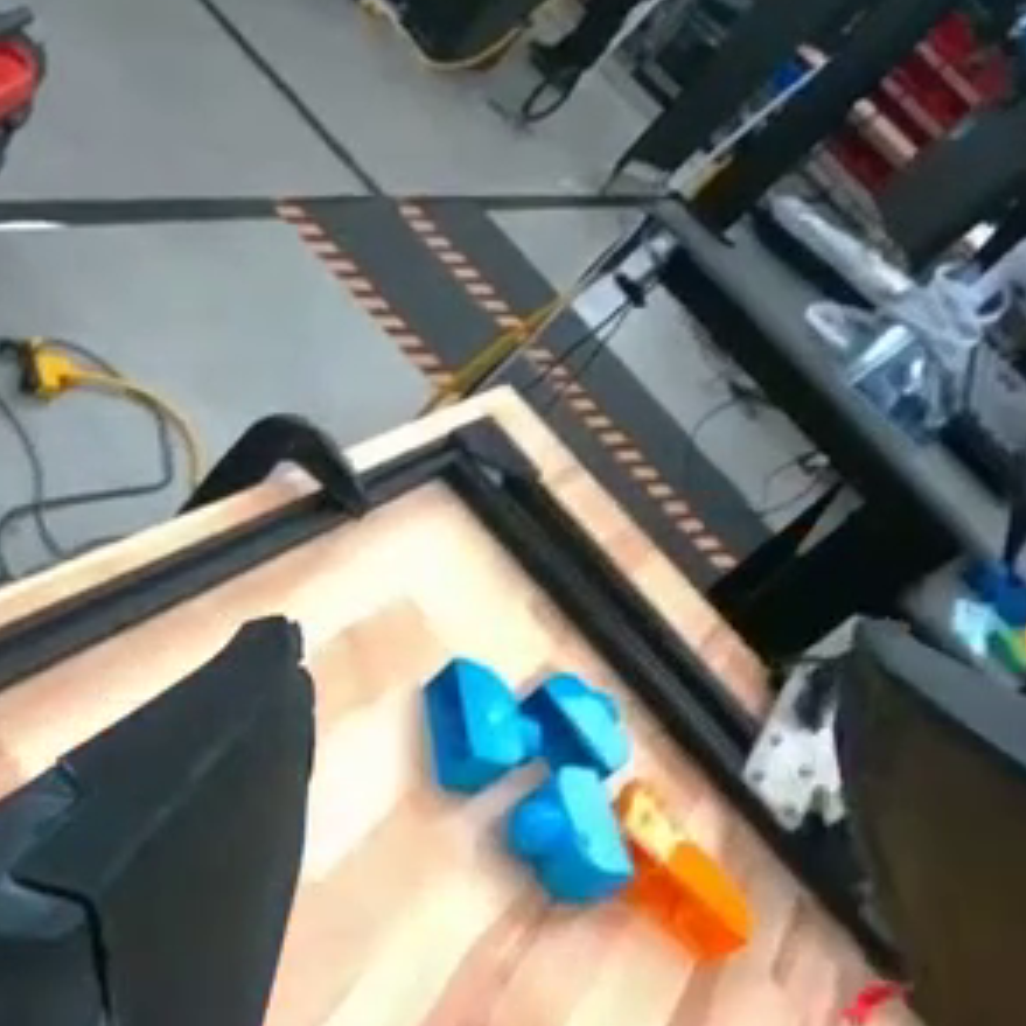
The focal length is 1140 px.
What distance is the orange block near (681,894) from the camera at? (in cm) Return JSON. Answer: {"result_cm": 61.4}
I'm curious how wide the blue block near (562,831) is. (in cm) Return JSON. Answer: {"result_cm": 6.5}
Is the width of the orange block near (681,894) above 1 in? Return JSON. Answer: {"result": true}
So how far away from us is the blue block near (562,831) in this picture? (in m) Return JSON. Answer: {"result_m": 0.579}
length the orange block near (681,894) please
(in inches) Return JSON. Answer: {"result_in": 3.7}
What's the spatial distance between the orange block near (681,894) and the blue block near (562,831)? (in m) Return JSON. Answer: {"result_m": 0.088}
